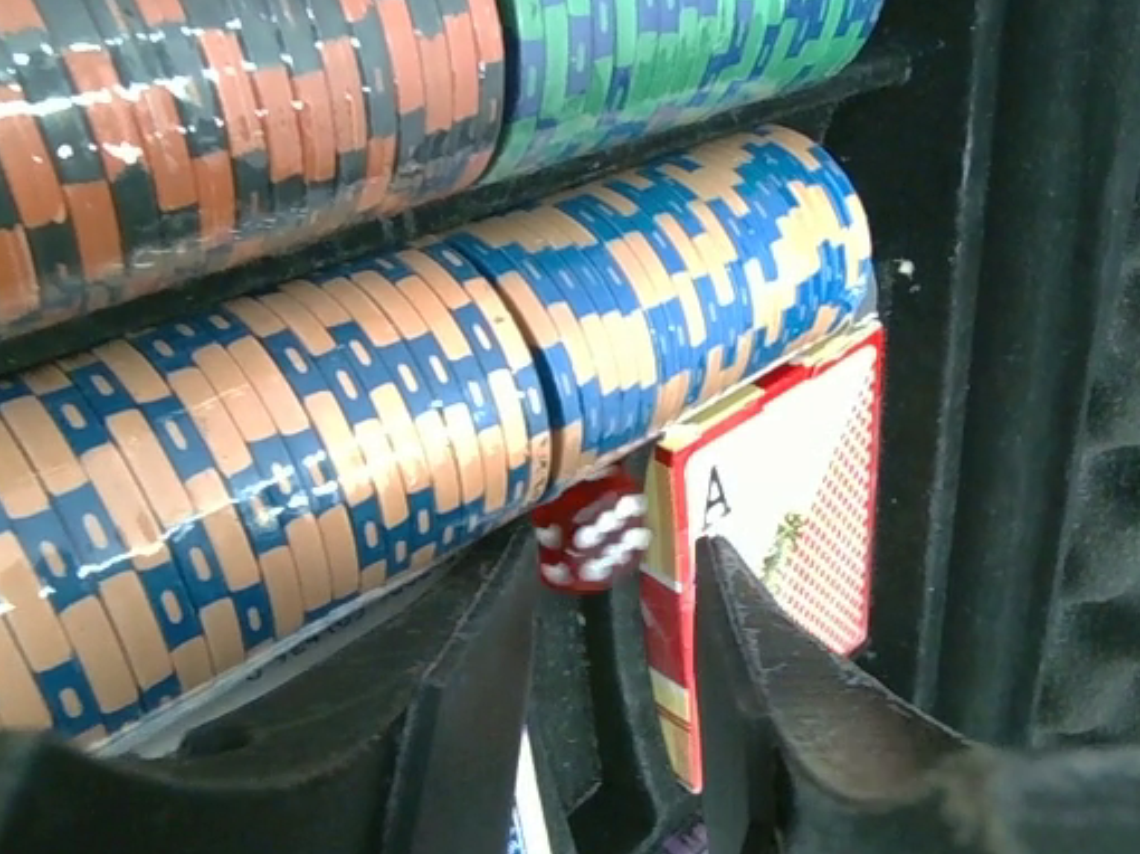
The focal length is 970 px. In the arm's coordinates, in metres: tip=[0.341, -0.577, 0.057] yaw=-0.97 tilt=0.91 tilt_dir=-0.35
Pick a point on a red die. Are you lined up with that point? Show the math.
Red die: pixel (591, 528)
Going straight down, the gripper lands at: (559, 521)
Offset right in the picture ≈ 0.006 m
Offset up in the picture ≈ -0.004 m
Picture right, in the arm's axes = (cos(yaw), sin(yaw)) = (cos(-0.97), sin(-0.97)) = (0.565, -0.825)
Picture up, in the arm's axes = (-sin(yaw), cos(yaw)) = (0.825, 0.565)
Move = offset right · picture right + offset up · picture up = 0.006 · (0.565, -0.825) + (-0.004) · (0.825, 0.565) = (0.000, -0.007) m
New position = tip + move = (0.341, -0.577) + (0.000, -0.007) = (0.341, -0.584) m
Distance to move = √(0.000² + (-0.007)²) = 0.007 m
Lined up (within 0.02 m)? 0.007 < 0.02, so yes
